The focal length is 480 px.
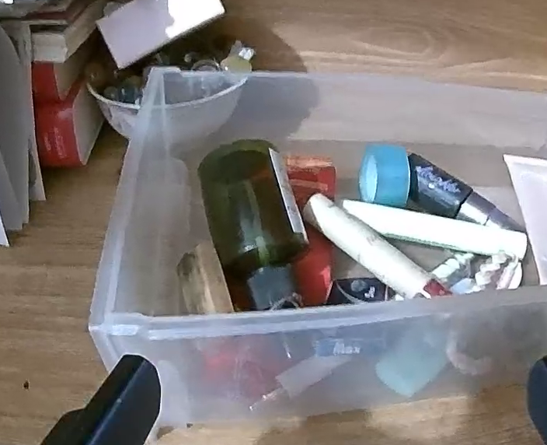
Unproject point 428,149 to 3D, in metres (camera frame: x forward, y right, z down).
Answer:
(0.286, 0.096, -0.046)

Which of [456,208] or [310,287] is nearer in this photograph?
[310,287]

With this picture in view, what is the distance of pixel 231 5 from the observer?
0.326 m

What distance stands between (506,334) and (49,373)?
19.2 centimetres

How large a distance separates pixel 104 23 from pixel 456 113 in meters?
0.218

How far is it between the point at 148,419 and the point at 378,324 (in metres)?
0.072

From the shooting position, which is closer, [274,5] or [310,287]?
[310,287]

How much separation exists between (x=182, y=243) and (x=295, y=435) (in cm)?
11.4

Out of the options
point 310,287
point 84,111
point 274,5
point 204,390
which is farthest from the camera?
point 274,5

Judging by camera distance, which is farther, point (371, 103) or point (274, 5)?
point (274, 5)

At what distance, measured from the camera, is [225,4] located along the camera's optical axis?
0.325 m

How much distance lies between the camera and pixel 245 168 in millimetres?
206

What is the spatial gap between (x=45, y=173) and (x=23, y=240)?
6.4 cm

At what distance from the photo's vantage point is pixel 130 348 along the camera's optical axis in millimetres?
128

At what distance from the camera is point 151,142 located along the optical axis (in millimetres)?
209

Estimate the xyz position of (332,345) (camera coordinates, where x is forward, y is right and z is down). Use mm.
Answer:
(142, 17, 37)

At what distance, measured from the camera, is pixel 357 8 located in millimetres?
332

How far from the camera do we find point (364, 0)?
328 mm

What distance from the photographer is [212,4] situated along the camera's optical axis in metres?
0.258

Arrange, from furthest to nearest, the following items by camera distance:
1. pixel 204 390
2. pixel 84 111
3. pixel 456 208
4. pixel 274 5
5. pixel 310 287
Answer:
pixel 274 5
pixel 84 111
pixel 456 208
pixel 310 287
pixel 204 390

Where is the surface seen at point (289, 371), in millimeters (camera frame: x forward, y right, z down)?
(152, 4, 49)

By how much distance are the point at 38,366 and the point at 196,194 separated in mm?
135

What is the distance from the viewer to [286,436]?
177 mm
